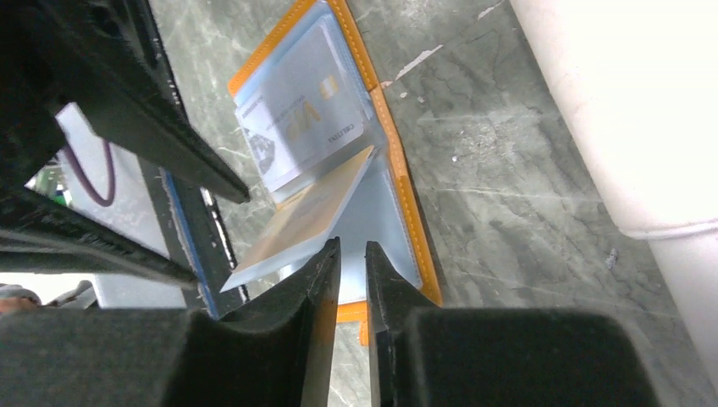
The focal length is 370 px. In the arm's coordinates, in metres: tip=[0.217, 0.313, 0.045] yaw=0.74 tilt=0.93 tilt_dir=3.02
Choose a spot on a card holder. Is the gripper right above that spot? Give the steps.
Card holder: at (315, 120)
Where the gripper would land: (395, 231)
Offset right in the picture ~ -0.045 m
Offset up in the picture ~ 0.050 m
Picture right, in the arm's axes = (cos(yaw), sin(yaw)) = (cos(0.74), sin(0.74)) = (0.738, 0.674)
Picture up, in the arm's axes = (-sin(yaw), cos(yaw)) = (-0.674, 0.738)
Move = offset right * picture right + offset up * picture up = -0.045 * (0.738, 0.674) + 0.050 * (-0.674, 0.738) = (-0.067, 0.007) m
New position = tip + move = (0.217, 0.313) + (-0.067, 0.007) = (0.150, 0.320) m
Distance to move = sqrt((-0.067)**2 + 0.007**2) = 0.067 m
Lined up (within 0.02 m)? 0.067 >= 0.02, so no
